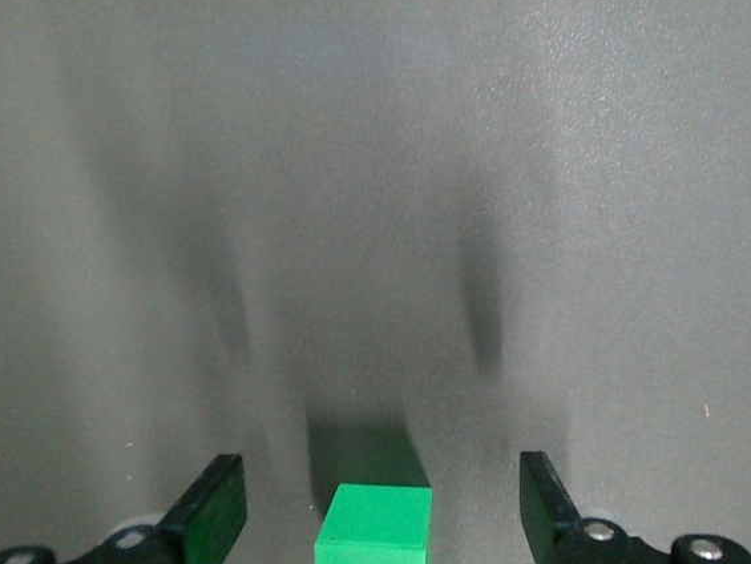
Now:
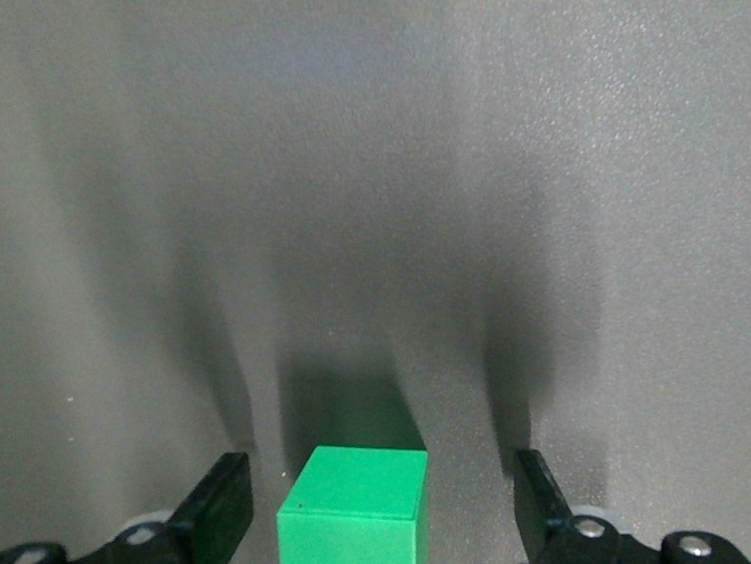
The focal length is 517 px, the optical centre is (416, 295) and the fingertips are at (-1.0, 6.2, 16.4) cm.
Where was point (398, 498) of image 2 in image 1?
[409, 530]
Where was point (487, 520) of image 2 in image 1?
[480, 543]
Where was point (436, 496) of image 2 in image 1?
[439, 526]
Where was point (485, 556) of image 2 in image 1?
out of view
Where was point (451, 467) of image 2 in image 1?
[451, 500]
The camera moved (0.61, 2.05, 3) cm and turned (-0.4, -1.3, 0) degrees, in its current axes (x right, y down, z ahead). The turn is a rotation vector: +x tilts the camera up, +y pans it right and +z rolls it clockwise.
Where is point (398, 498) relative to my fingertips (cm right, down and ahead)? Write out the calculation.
Same point in image 1: (409, 530)
Lens distortion: small
With the camera's turn undone = (409, 530) rotated by (0.4, 1.3, 0) degrees = (421, 526)
Shift in y = 526 - 498 = 28 px
Pixels from centre = 526 - 295 = 231 px
Depth = (focal length * move down - pixels from centre * move ahead) / shift = (517 * 2.05 - 231 * 3) / 28 = (1059.85 - 693) / 28 = 366.85 / 28 = 13.1 cm
Right of the camera = (x - centre x) * depth / focal length = (398 - 416) * 13.1 / 517 = -0.5 cm
Down from the camera = (y - centre y) * depth / focal length = (498 - 295) * 13.1 / 517 = 5.1 cm
From the fingertips = (right, down, depth) - fingertips = (-0.5, 5.1, 13.1) - (-1.0, 6.2, 16.4) = (0.5, -1.1, -3.3) cm
Would the fingertips close on that exact spot? maybe
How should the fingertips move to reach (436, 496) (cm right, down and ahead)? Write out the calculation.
Same point in image 1: (439, 526)
Lens distortion: small
With the camera's turn undone = (439, 526) rotated by (0.4, 1.3, 0) degrees = (451, 522)
Shift in y = 522 - 496 = 26 px
Pixels from centre = 522 - 295 = 227 px
Depth = (focal length * move down - pixels from centre * move ahead) / shift = (517 * 2.05 - 227 * 3) / 26 = (1059.85 - 681) / 26 = 378.85 / 26 = 14.6 cm
Right of the camera = (x - centre x) * depth / focal length = (436 - 416) * 14.6 / 517 = 0.6 cm
Down from the camera = (y - centre y) * depth / focal length = (496 - 295) * 14.6 / 517 = 5.7 cm
From the fingertips = (right, down, depth) - fingertips = (0.6, 5.7, 14.6) - (-1.0, 6.2, 16.4) = (1.6, -0.5, -1.8) cm
Would the fingertips close on that exact spot? yes
